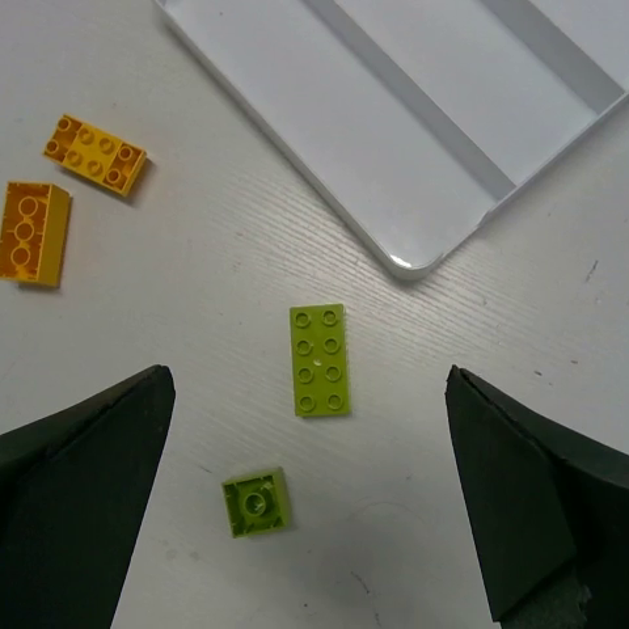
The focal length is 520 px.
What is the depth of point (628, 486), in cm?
6.8
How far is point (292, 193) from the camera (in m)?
0.328
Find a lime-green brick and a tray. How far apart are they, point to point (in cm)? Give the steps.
Lime-green brick: pixel (317, 326), depth ~ 29.9 cm
Tray: pixel (418, 110), depth ~ 32.2 cm
Offset in the image plane ~ 15.0 cm
Depth offset = 32.2 - 29.9 = 2.3 cm
Straight-line distance = sqrt(offset in the image plane**2 + depth offset**2) = sqrt(15.0**2 + 2.3**2) = 15.2 cm
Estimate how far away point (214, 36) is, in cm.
34.2
